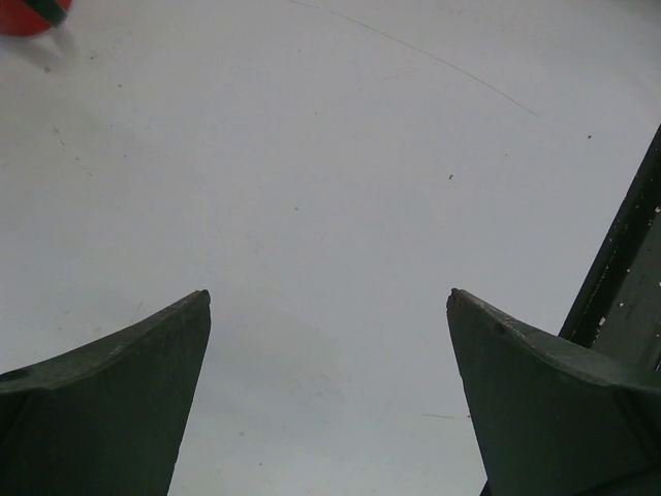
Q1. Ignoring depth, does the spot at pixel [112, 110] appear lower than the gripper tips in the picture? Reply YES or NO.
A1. NO

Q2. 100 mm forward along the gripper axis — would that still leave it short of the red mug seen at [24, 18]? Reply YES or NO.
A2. YES

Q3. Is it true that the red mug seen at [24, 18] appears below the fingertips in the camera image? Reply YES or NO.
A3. NO

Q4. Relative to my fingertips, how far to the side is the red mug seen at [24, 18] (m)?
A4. left: 0.213 m

